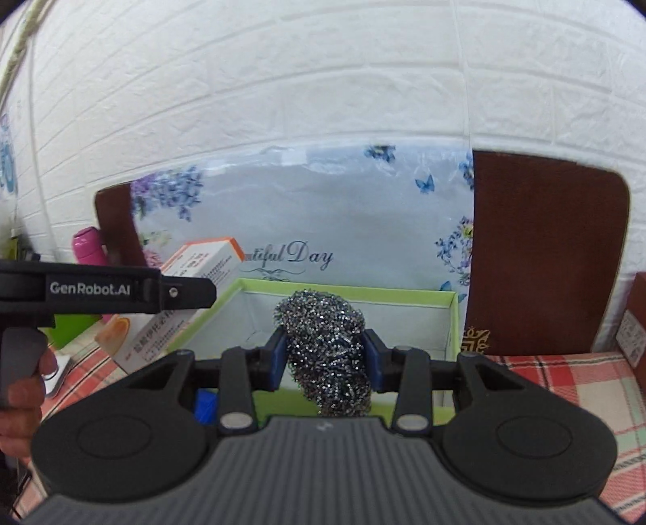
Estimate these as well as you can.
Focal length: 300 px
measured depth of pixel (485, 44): 216 millimeters
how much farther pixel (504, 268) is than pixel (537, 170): 49 millimeters
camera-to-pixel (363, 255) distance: 331 millimeters
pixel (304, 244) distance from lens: 348 millimeters
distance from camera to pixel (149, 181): 395 millimeters
